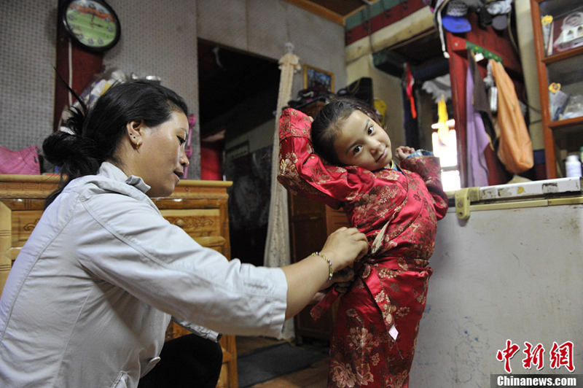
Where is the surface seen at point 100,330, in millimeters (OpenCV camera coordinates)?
(-389, 277, 708)

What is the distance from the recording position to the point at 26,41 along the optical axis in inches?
80.5

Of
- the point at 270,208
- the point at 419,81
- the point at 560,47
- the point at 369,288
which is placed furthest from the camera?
the point at 419,81

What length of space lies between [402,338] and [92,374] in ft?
2.72

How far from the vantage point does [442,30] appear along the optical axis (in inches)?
101

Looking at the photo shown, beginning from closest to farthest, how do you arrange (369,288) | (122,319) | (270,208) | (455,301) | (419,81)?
1. (122,319)
2. (369,288)
3. (455,301)
4. (270,208)
5. (419,81)

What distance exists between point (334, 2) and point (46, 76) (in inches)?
107

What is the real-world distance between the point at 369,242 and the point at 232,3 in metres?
2.72

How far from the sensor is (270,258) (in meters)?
3.03

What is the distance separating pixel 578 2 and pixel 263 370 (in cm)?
322

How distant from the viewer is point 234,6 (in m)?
2.99

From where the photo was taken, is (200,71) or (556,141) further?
(200,71)

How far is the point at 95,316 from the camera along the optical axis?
700mm

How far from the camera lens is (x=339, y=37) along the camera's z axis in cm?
382

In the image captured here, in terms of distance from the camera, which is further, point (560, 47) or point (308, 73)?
point (308, 73)

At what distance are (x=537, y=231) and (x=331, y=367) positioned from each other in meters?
0.86

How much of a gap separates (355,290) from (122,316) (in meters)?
0.64

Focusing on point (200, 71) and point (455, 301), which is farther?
point (200, 71)

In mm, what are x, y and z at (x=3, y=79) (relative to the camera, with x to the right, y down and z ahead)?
(-1633, -646, 1965)

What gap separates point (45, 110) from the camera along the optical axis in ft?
6.81

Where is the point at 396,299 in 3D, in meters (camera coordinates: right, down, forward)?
(0.31, 0.31, 1.03)

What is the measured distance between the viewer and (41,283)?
0.69m

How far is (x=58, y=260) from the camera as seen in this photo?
0.68 meters
